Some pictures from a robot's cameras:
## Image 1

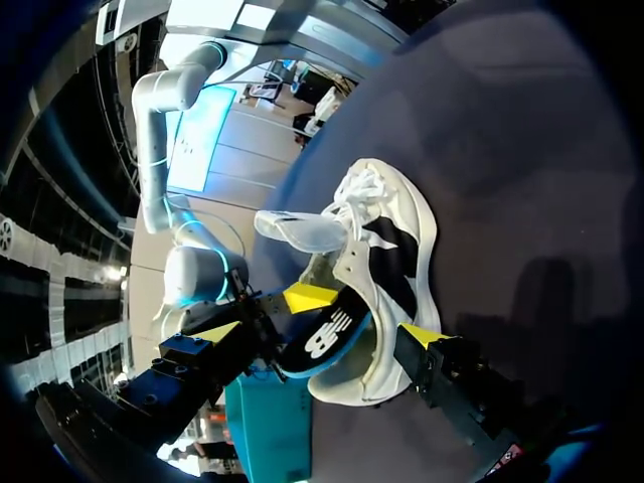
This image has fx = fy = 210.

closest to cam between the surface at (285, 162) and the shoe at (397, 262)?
the shoe at (397, 262)
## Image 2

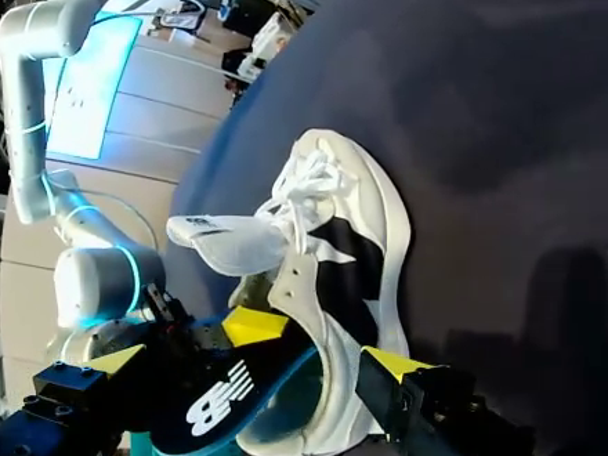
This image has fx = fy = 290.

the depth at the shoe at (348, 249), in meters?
0.20 meters
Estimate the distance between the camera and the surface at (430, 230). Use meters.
0.21 meters
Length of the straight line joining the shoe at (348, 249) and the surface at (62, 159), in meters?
2.29 meters
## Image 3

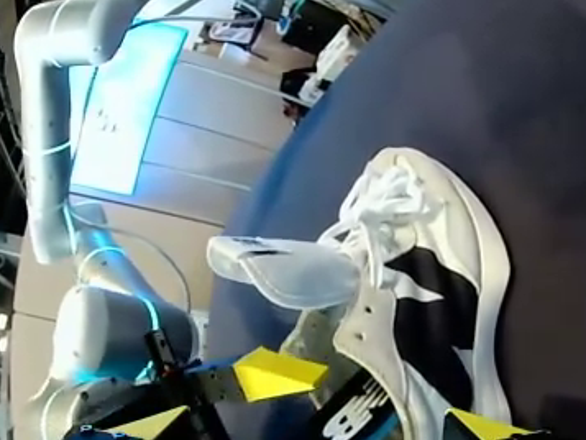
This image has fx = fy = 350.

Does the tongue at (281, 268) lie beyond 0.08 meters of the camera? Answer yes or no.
yes
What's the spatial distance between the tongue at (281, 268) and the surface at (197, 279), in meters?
2.12 meters
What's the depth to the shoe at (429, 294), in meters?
0.17 meters
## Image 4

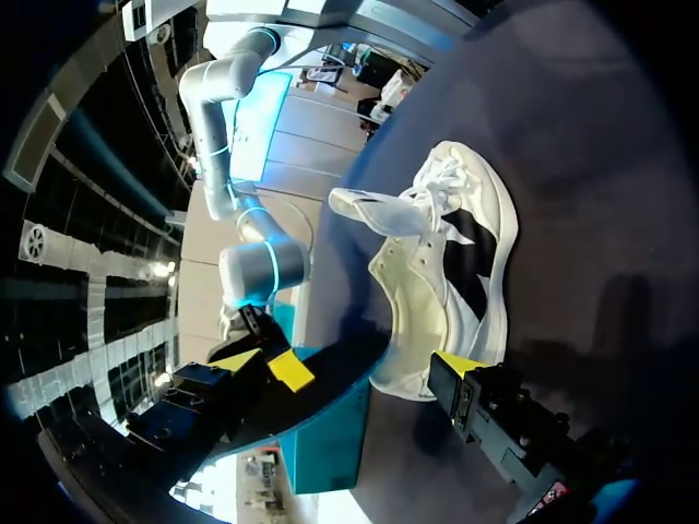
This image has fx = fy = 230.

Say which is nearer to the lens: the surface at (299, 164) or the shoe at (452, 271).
the shoe at (452, 271)
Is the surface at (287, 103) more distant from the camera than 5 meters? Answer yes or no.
no
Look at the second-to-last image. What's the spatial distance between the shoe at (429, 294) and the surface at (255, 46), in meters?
3.18 meters
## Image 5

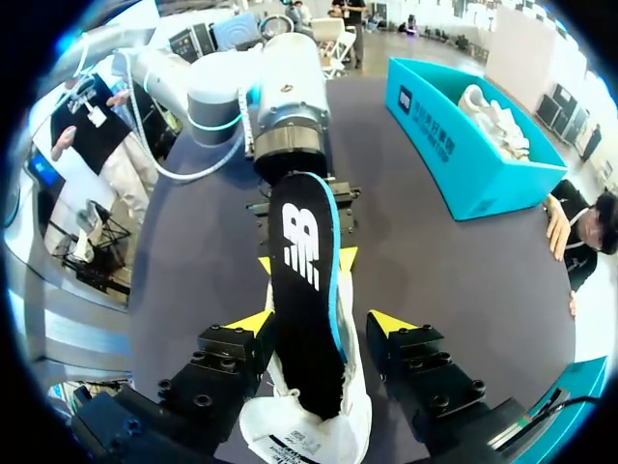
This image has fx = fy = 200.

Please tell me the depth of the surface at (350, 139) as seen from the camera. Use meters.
0.37 meters
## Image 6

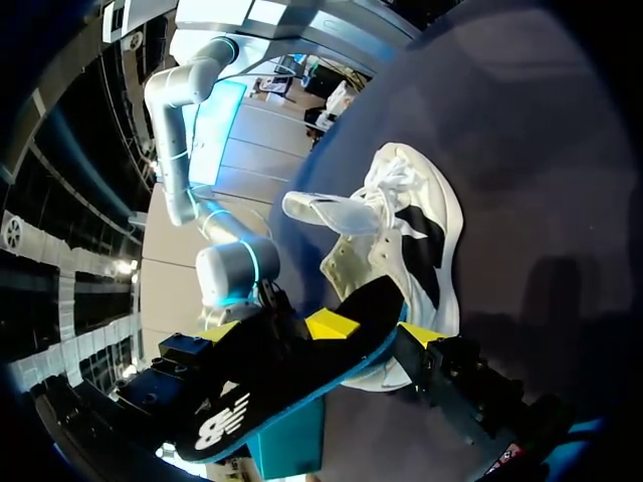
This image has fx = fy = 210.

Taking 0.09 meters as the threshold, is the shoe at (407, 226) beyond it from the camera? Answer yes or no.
yes
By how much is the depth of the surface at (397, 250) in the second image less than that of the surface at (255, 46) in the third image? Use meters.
2.66 meters
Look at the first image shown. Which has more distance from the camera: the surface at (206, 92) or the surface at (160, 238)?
the surface at (160, 238)
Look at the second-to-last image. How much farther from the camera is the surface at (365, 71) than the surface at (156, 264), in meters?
1.94 meters
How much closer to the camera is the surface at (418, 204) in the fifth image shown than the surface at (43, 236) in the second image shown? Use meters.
1.19 meters
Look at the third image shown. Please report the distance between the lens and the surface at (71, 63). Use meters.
0.43 meters
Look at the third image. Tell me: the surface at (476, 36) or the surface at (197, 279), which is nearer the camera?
the surface at (476, 36)
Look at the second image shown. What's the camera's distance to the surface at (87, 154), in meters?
1.50 meters
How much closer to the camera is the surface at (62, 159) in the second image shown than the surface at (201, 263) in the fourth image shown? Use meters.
0.40 meters
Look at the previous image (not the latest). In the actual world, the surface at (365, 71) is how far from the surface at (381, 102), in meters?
2.83 meters
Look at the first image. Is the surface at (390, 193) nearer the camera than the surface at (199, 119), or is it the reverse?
the surface at (390, 193)
